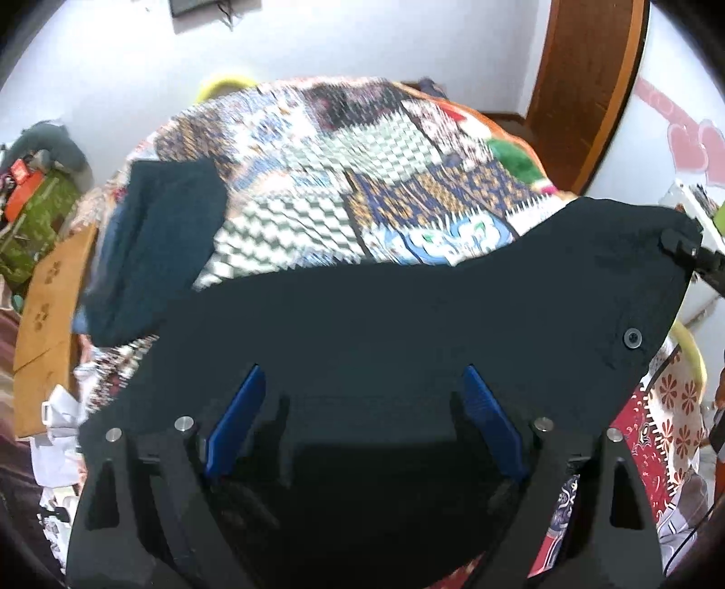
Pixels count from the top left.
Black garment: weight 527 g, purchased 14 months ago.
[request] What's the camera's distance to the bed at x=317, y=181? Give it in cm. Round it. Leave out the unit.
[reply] 32
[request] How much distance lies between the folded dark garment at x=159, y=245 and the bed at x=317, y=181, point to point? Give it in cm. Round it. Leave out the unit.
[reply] 24
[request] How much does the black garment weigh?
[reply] The black garment weighs 527 g.
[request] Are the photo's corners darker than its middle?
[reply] Yes, the corners are darker than the middle of the photo.
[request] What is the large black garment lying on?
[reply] The large black garment is lying on a patchwork-patterned bed cover.
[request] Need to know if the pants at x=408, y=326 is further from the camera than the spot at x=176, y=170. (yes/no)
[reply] no
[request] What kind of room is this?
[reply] A bedroom.
